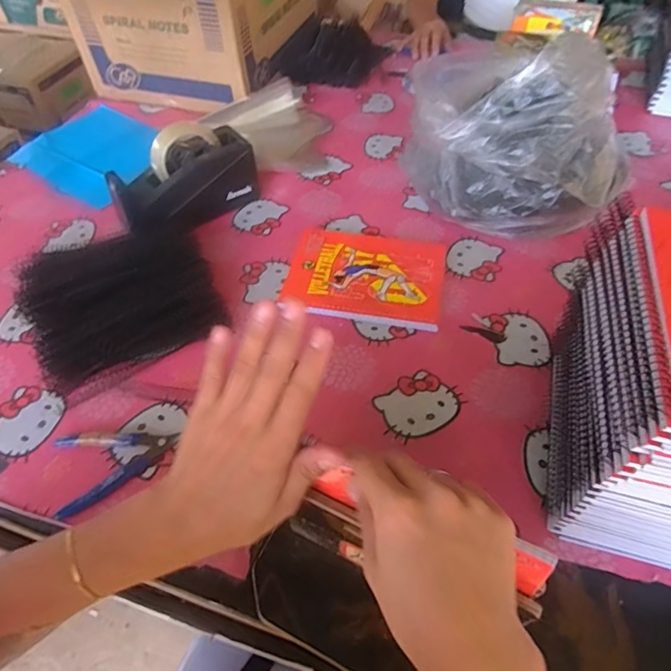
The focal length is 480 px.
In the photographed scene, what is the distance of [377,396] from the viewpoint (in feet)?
1.74

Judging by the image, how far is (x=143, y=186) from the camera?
669mm

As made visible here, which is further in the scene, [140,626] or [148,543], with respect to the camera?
[140,626]

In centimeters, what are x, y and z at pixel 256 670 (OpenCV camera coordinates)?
(-8.6, 36.5, 52.4)

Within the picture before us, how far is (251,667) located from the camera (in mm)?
524

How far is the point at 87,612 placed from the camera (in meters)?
1.20

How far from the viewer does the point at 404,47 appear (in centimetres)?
109.2

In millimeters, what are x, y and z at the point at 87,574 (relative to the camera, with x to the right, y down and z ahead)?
(-158, 152, 307)

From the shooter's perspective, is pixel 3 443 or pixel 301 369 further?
pixel 3 443

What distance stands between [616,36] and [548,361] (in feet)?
6.93

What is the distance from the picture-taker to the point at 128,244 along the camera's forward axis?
608 millimetres

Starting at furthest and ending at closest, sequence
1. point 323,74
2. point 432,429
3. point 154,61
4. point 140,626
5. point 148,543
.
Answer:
point 140,626
point 323,74
point 154,61
point 432,429
point 148,543

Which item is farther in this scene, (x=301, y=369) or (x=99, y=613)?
(x=99, y=613)

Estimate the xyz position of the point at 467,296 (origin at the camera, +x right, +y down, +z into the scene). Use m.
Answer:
(0.170, -0.050, 0.620)

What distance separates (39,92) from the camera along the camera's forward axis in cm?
230.4

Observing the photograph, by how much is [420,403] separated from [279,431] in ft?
0.81

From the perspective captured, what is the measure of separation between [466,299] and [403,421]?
198mm

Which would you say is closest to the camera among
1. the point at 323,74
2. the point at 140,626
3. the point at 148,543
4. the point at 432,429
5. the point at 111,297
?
the point at 148,543

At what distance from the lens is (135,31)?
2.835 ft

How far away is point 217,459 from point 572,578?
324 millimetres

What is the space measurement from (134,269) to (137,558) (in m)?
0.39

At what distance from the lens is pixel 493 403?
52.4 centimetres

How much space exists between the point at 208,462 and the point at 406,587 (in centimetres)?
14.4
